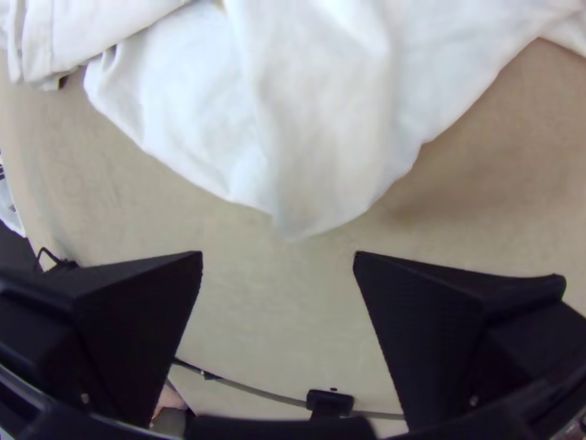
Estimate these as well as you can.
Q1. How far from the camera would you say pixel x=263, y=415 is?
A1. About 32.0 cm from the camera.

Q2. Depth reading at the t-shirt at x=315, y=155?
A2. The camera is 9.3 cm from the t-shirt at x=315, y=155.

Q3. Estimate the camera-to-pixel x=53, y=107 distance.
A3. 17.5 cm, roughly.

